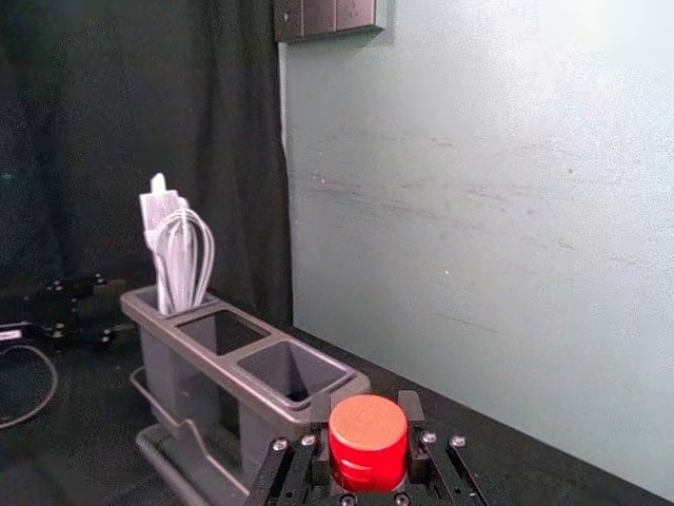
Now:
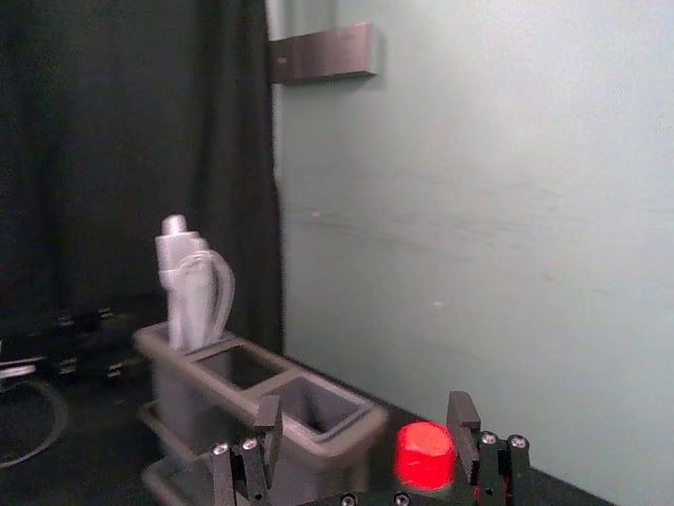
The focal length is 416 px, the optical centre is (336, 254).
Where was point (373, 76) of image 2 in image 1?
[380, 30]
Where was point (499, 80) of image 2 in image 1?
[516, 30]
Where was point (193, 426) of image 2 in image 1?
[179, 392]
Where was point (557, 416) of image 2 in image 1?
[569, 389]
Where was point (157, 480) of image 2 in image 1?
[149, 445]
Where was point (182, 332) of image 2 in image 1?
[166, 295]
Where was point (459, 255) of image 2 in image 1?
[470, 222]
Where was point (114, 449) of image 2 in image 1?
[109, 414]
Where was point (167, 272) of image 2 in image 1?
[150, 232]
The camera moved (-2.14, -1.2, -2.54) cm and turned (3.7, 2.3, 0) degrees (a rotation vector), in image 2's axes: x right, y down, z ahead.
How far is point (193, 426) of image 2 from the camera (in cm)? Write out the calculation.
Match in image 1: (179, 392)
Lens distortion: small
Without the rotation = (179, 392) rotated by (-3.7, -2.3, 0) degrees = (156, 425)
Disparity in x = 156 − 193 = -37 px
Pixels from centre = 156 − 336 = -180 px
Depth = (focal length × move right − pixels from centre × move ahead) ÷ disparity = (416 × (-2.14) − (-180) × (-2.54)) ÷ (-37) = (-890.24 − 457.2) ÷ (-37) = -1347.44 ÷ (-37) = 36.4 cm
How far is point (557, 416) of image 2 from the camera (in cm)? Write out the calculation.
Match in image 1: (569, 389)
Lens distortion: small
Without the rotation = (569, 389) rotated by (-3.7, -2.3, 0) degrees = (553, 416)
Disparity in x = 553 − 557 = -4 px, too small to triangulate
Estimated depth ≈ 71.1 cm
